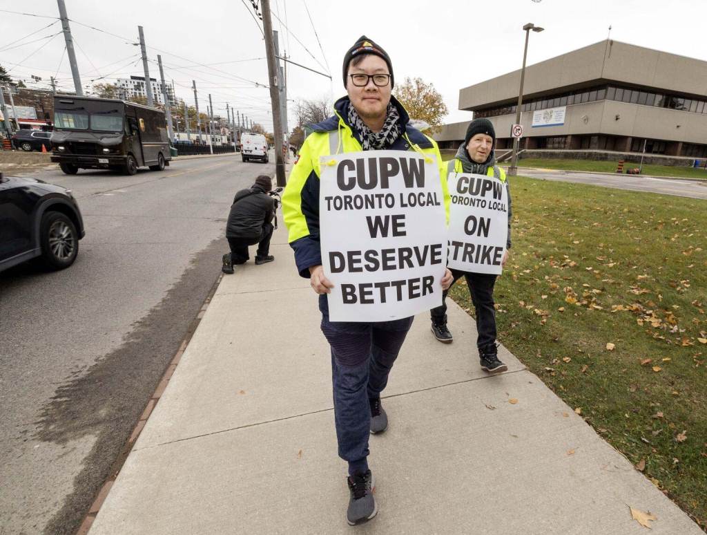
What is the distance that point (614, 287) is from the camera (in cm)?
475

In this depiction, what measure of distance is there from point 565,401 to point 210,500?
7.96 ft

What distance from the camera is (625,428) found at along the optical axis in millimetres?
2441

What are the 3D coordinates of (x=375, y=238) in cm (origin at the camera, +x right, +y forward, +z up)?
(10, 171, 14)

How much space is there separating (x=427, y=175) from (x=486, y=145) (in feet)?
4.41

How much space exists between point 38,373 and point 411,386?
9.71ft

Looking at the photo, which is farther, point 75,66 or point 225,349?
point 75,66

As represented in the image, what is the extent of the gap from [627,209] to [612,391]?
8926 mm

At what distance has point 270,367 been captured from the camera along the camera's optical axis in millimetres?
3051

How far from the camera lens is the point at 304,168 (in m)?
1.69

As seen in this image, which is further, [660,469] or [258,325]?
[258,325]

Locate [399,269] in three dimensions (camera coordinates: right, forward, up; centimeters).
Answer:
(22, 176, -1)

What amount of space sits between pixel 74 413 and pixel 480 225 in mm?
3241

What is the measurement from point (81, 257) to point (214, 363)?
4137mm

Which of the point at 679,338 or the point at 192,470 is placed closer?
the point at 192,470

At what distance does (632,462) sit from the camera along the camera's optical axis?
2.17 meters

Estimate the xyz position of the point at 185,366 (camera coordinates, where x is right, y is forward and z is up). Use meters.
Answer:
(-1.38, 3.04, -0.81)

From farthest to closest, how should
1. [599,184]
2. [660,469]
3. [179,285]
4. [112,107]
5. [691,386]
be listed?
[599,184]
[112,107]
[179,285]
[691,386]
[660,469]

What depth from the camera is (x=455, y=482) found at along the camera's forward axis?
2.03 m

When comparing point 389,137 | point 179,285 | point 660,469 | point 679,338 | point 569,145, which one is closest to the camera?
point 389,137

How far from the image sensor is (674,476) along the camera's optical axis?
2.08 meters

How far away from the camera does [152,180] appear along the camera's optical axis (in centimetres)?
1563

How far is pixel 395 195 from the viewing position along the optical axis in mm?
1717
